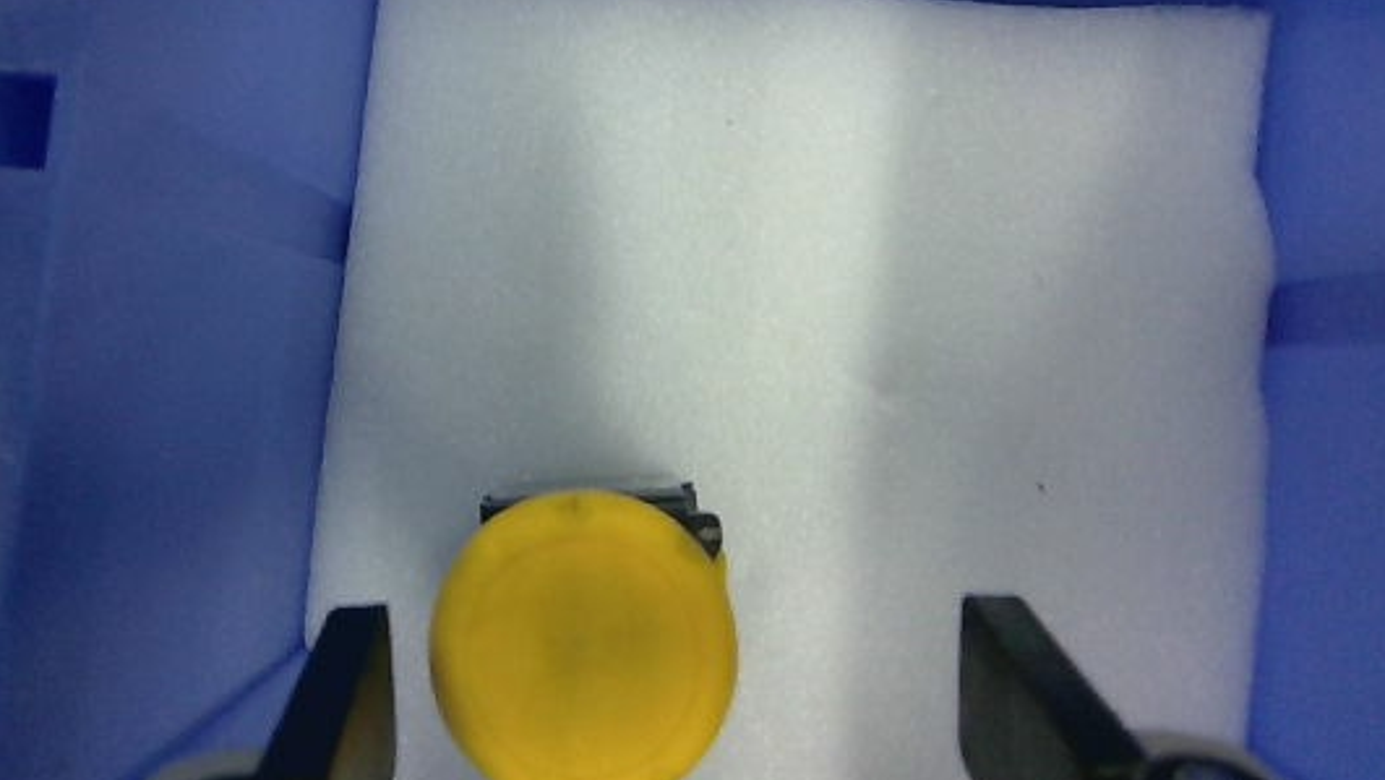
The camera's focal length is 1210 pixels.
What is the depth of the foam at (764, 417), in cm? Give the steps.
Physical span ≈ 17.1 cm
Edge pixels: (333, 386), (1262, 453)
Apparent span = √((1262 − 333)² + (453 − 386)²) = 931 px
Distance from the camera = focal length × physical span / apparent span = 1210 × 17.1 / 931 = 22.2 cm
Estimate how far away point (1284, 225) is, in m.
0.221
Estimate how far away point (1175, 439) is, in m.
0.221
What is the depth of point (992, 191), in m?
0.228
